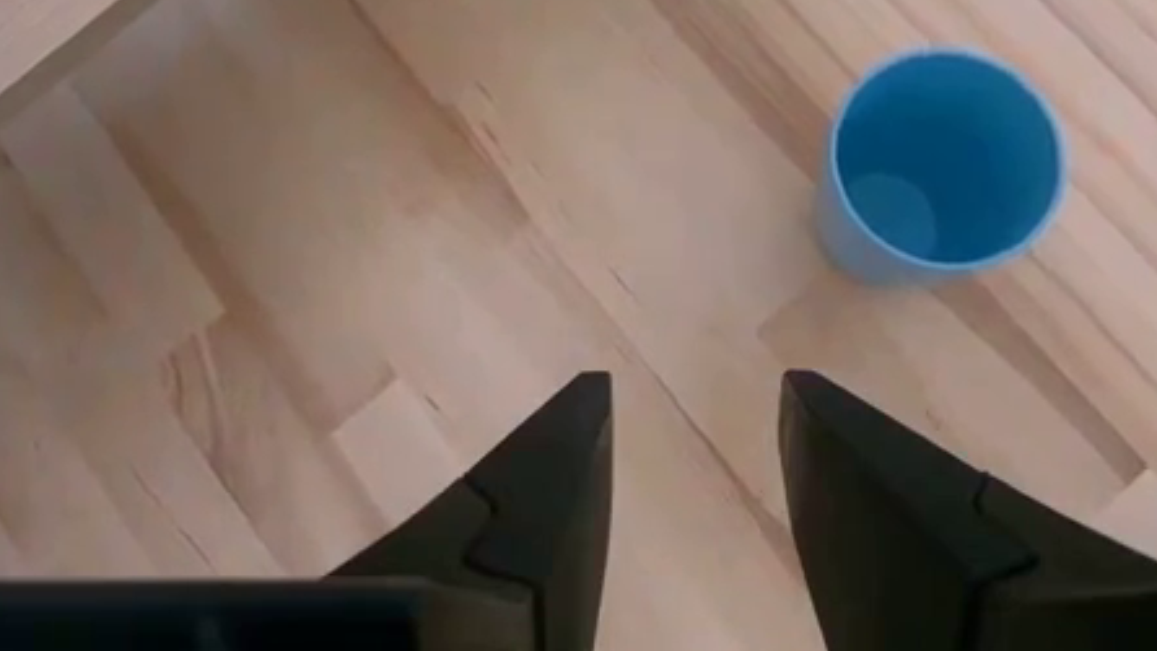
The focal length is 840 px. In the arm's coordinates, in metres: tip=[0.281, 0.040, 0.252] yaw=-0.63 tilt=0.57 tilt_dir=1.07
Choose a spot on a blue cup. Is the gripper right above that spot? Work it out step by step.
Blue cup: pixel (942, 180)
Going straight down, the gripper lands at: (702, 422)
Offset right in the picture ≈ 0.106 m
Offset up in the picture ≈ 0.104 m
Picture right, in the arm's axes = (cos(yaw), sin(yaw)) = (cos(-0.63), sin(-0.63)) = (0.808, -0.589)
Picture up, in the arm's axes = (-sin(yaw), cos(yaw)) = (0.589, 0.808)
Move = offset right × picture right + offset up × picture up = 0.106 × (0.808, -0.589) + 0.104 × (0.589, 0.808) = (0.147, 0.022) m
Goal = tip + move = (0.281, 0.040) + (0.147, 0.022) = (0.428, 0.062) m
Distance to move = √(0.147² + 0.022²) = 0.149 m
Lined up (within 0.02 m)? 0.149 ≥ 0.02, so no
